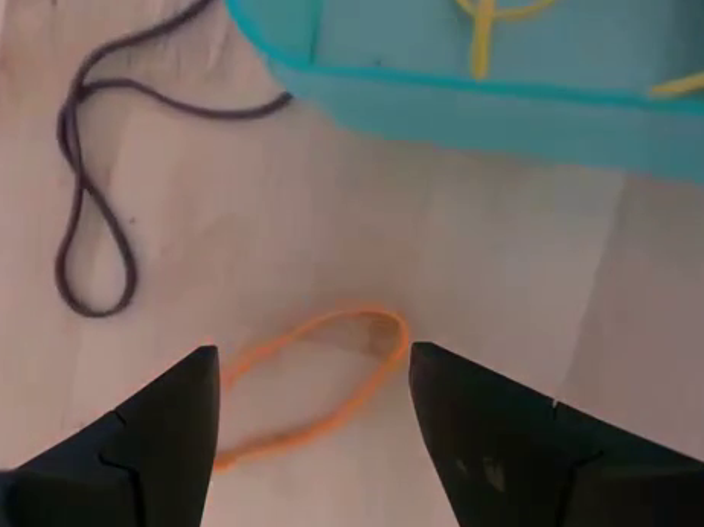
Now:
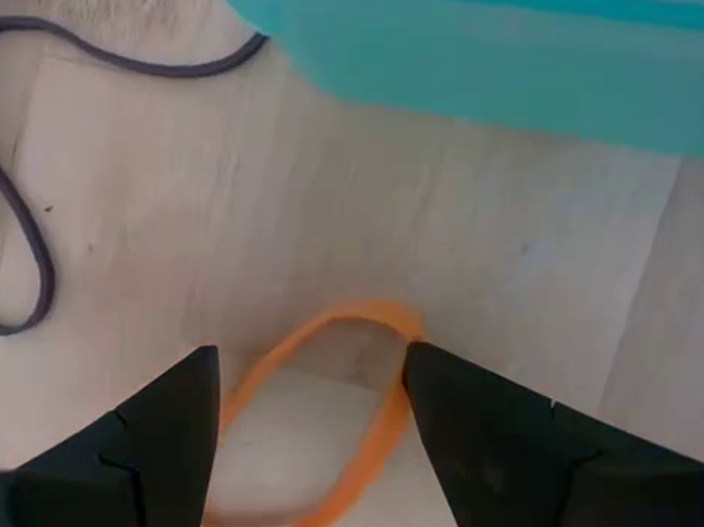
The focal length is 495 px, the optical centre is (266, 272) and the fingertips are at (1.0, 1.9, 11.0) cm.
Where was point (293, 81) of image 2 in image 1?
[320, 120]
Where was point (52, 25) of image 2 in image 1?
[138, 83]
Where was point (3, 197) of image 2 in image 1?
[99, 211]
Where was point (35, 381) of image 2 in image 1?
[119, 353]
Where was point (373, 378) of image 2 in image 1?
[378, 350]
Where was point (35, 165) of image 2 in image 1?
[123, 187]
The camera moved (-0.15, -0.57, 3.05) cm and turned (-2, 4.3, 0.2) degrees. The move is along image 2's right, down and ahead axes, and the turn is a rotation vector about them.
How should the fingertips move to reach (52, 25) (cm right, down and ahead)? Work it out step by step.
In image 1: (138, 83)
Lens distortion: small
Corrected for the turn = (138, 83) rotated by (2, -4.3, -0.2) degrees = (95, 59)
Parallax in x = 95 - 52 = 43 px
Pixels from centre = 95 - 266 = -171 px
Depth = (focal length * move right - pixels from centre * move ahead) / parallax = (495 * (-0.15) - (-171) * 3.05) / 43 = (-74.25 - (-521.55)) / 43 = 447.3 / 43 = 10.4 cm
Right of the camera = (x - centre x) * depth / focal length = (52 - 266) * 10.4 / 495 = -4.5 cm
Down from the camera = (y - centre y) * depth / focal length = (25 - 272) * 10.4 / 495 = -5.2 cm
From the fingertips = (right, down, depth) - fingertips = (-4.5, -5.2, 10.4) - (1.0, 1.9, 11.0) = (-5.5, -7.1, -0.6) cm
If I closed now, would that point be between the fingertips? no
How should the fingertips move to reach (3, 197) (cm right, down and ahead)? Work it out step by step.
In image 1: (99, 211)
Lens distortion: small
Corrected for the turn = (99, 211) rotated by (2, -4.3, -0.2) degrees = (55, 192)
Parallax in x = 55 - 3 = 52 px
Pixels from centre = 55 - 266 = -211 px
Depth = (focal length * move right - pixels from centre * move ahead) / parallax = (495 * (-0.15) - (-211) * 3.05) / 52 = (-74.25 - (-643.55)) / 52 = 569.3 / 52 = 10.9 cm
Right of the camera = (x - centre x) * depth / focal length = (3 - 266) * 10.9 / 495 = -5.8 cm
Down from the camera = (y - centre y) * depth / focal length = (197 - 272) * 10.9 / 495 = -1.7 cm
From the fingertips = (right, down, depth) - fingertips = (-5.8, -1.7, 10.9) - (1.0, 1.9, 11.0) = (-6.8, -3.6, -0.1) cm
If I closed now, would that point be between the fingertips? no
